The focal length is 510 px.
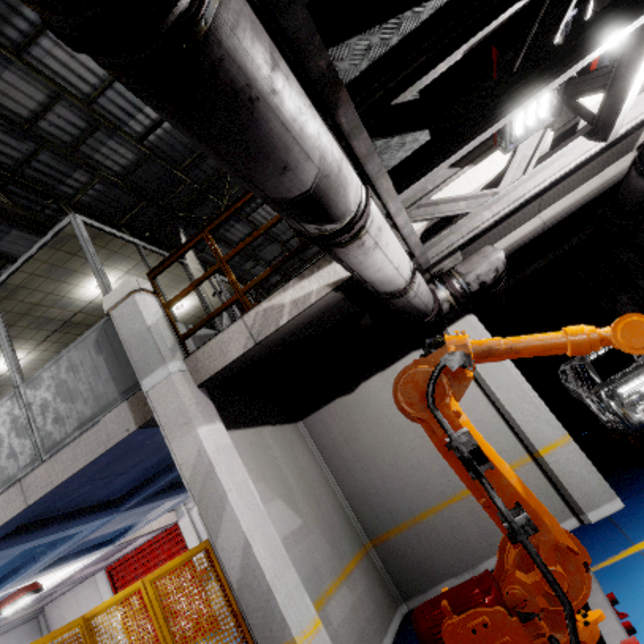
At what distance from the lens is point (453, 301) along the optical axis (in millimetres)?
7182

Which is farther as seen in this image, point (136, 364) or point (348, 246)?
point (136, 364)

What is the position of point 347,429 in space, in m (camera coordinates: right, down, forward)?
(0.37, 1.83, 9.12)

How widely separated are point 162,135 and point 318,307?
230 inches

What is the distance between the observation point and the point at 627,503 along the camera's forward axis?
7812 millimetres

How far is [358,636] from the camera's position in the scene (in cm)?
676

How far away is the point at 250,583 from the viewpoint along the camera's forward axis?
5.27 metres

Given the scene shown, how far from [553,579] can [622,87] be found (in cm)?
369

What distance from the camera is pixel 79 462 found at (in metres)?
6.42

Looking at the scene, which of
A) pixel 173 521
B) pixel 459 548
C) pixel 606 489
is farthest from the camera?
pixel 173 521

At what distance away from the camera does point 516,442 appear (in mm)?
8355

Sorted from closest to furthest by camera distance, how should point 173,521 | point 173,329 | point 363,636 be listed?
point 173,329
point 363,636
point 173,521

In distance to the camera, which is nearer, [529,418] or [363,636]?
[363,636]

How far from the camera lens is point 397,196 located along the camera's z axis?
347 cm

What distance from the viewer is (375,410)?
355 inches

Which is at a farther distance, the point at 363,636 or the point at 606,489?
the point at 606,489

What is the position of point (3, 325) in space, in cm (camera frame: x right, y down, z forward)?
(-491, 5, 723)

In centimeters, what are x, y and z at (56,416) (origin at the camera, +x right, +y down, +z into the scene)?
(-369, 131, 668)

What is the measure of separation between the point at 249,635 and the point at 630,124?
612 cm

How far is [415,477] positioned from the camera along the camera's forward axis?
8.71 metres

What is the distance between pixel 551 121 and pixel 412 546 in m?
6.56

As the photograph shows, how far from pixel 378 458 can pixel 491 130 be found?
21.5ft

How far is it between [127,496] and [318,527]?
184 inches
